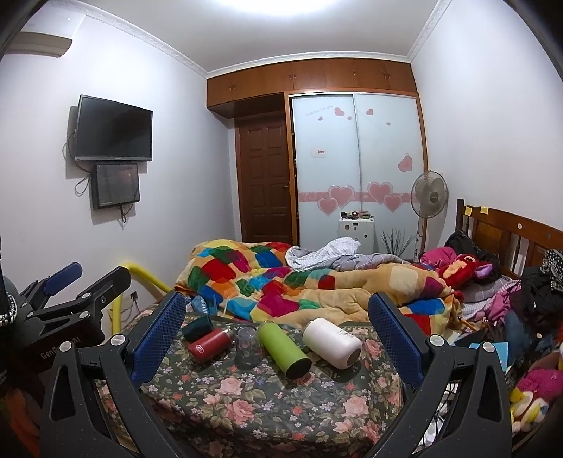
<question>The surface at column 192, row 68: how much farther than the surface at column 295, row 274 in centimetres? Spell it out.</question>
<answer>eighty centimetres</answer>
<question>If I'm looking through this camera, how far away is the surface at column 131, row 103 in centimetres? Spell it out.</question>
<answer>one hundred twenty-two centimetres</answer>
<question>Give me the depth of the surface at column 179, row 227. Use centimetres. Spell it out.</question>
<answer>two hundred one centimetres</answer>
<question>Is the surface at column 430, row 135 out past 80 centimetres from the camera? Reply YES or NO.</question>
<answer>YES</answer>
